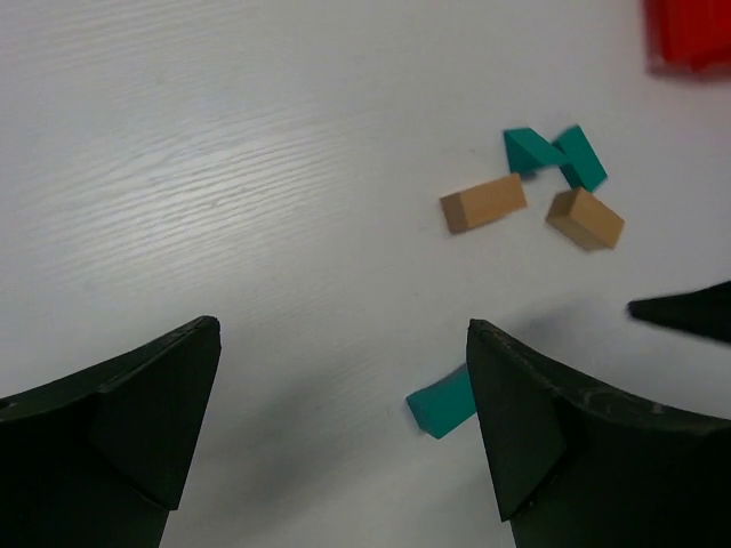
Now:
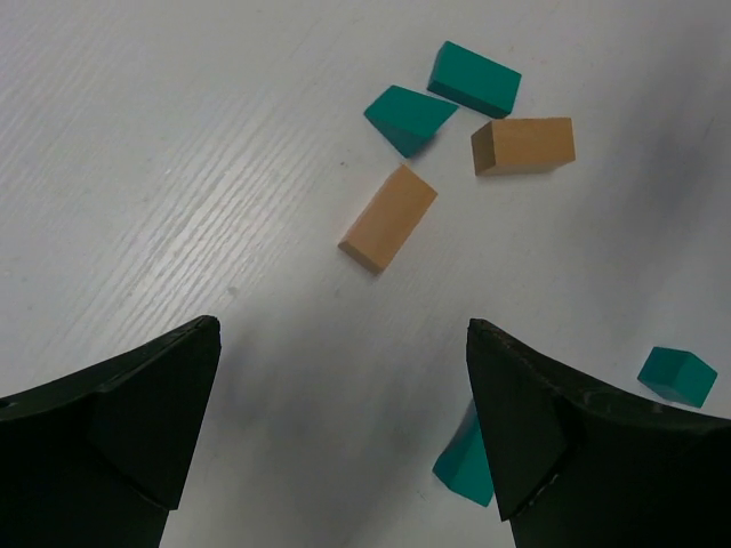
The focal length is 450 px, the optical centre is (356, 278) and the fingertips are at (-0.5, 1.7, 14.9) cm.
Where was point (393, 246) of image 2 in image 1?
[482, 218]
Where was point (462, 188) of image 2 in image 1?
[532, 221]
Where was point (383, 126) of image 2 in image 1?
[511, 145]
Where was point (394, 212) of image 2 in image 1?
[496, 197]
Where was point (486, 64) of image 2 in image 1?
[591, 154]
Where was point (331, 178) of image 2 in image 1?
[459, 154]
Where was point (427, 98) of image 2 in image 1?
[550, 146]
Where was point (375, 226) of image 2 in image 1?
[481, 197]
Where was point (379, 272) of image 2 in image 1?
[459, 232]
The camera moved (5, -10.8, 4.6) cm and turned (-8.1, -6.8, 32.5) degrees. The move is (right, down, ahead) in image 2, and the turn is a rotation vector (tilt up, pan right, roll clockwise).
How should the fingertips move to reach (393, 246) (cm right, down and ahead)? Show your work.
In image 1: (482, 218)
Lens distortion: small
With the camera's turn undone = (482, 218) rotated by (8.1, 6.8, -32.5) degrees = (470, 72)
Shift in y = 72 - 246 = -174 px
Pixels from centre = 72 - 278 = -206 px
Depth = (focal length * move down - pixels from centre * move ahead) / shift = (450 * (-10.8) - (-206) * 4.6) / (-174) = (-4860 - (-947.6)) / (-174) = -3912.4 / (-174) = 22.5 cm
Right of the camera = (x - centre x) * depth / focal length = (393 - 356) * 22.5 / 450 = 1.9 cm
Down from the camera = (y - centre y) * depth / focal length = (246 - 278) * 22.5 / 450 = -1.6 cm
From the fingertips = (right, down, depth) - fingertips = (1.9, -1.6, 22.5) - (-0.5, 1.7, 14.9) = (2.4, -3.3, 7.6) cm
Would closing now pinch that exact spot? no
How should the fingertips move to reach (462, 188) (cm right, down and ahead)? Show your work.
In image 1: (532, 221)
Lens distortion: small
With the camera's turn undone = (532, 221) rotated by (8.1, 6.8, -32.5) degrees = (520, 42)
Shift in y = 42 - 188 = -146 px
Pixels from centre = 42 - 278 = -236 px
Depth = (focal length * move down - pixels from centre * move ahead) / shift = (450 * (-10.8) - (-236) * 4.6) / (-146) = (-4860 - (-1085.6)) / (-146) = -3774.4 / (-146) = 25.9 cm
Right of the camera = (x - centre x) * depth / focal length = (462 - 356) * 25.9 / 450 = 6.1 cm
Down from the camera = (y - centre y) * depth / focal length = (188 - 278) * 25.9 / 450 = -5.2 cm
From the fingertips = (right, down, depth) - fingertips = (6.1, -5.2, 25.9) - (-0.5, 1.7, 14.9) = (6.6, -6.9, 11.0) cm
Would closing now pinch that exact spot? no
